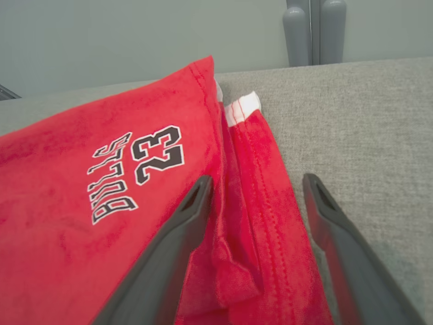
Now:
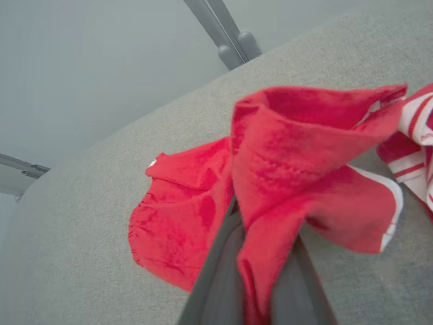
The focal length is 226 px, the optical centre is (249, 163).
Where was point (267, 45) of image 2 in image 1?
[360, 36]
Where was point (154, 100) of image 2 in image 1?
[162, 52]
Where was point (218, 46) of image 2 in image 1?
[288, 7]
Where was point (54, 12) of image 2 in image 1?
out of view
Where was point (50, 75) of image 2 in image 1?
out of view
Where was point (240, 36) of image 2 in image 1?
[328, 3]
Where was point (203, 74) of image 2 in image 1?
[247, 42]
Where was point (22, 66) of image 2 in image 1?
out of view
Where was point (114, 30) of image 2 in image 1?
out of view
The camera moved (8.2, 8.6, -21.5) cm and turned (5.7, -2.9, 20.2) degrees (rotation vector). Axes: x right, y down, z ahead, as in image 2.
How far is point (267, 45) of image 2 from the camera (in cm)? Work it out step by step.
Match in image 1: (360, 36)
Lens distortion: small
With the camera's turn undone = (360, 36) rotated by (-5.7, 2.9, -20.2) degrees = (322, 31)
Shift in x = 322 − 267 = 55 px
Pixels from centre = 322 − 249 = 73 px
Depth = (focal length × move right − pixels from centre × move ahead) ÷ shift = (226 × 8.2 − 73 × (-21.5)) ÷ 55 = (1853.2 − (-1569.5)) ÷ 55 = 3422.7 ÷ 55 = 62.2 cm
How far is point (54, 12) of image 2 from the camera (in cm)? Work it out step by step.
Match in image 1: out of view, so can't triangulate
Estimated depth ≈ 47.5 cm
